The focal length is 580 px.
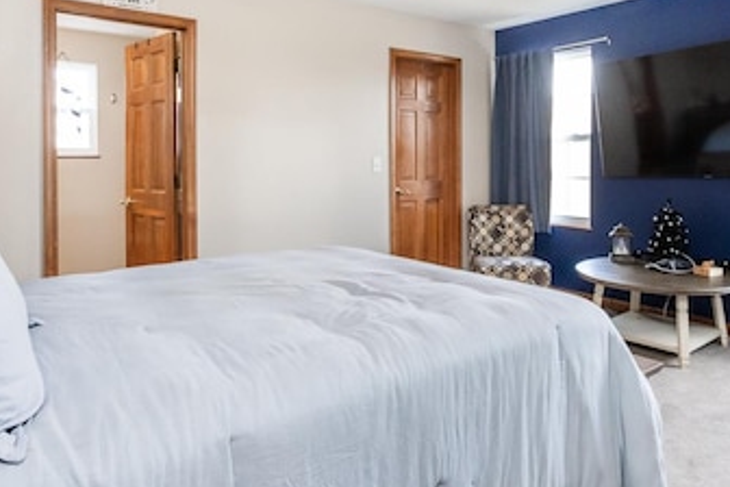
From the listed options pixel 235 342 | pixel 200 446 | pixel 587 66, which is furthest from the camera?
pixel 587 66

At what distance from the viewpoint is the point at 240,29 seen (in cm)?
390

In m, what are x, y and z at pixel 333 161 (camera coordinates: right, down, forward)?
(-0.24, -0.64, 4.48)

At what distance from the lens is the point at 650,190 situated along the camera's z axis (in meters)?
4.43

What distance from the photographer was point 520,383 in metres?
1.58

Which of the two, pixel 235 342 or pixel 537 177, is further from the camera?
pixel 537 177

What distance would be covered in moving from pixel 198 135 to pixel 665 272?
126 inches

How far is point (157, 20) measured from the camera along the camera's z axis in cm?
357

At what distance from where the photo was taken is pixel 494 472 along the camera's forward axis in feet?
5.05

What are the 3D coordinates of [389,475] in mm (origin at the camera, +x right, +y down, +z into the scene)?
(56, 498, 1327)

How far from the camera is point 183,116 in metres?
3.78

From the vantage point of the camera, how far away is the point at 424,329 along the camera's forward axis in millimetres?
1551

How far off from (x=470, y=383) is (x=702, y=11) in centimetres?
384

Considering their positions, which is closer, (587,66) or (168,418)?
(168,418)

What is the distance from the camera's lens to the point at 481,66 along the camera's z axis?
534 cm

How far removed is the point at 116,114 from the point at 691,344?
4.95 metres

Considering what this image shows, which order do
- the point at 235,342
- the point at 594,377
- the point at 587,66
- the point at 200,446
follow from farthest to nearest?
1. the point at 587,66
2. the point at 594,377
3. the point at 235,342
4. the point at 200,446

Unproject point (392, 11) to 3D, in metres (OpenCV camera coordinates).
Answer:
(0.23, -1.91, 4.64)

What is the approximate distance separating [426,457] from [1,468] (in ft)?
2.78

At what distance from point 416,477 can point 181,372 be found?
575mm

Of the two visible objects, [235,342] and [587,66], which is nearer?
[235,342]

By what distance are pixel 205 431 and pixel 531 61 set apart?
4.68 m

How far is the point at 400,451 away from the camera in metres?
1.34
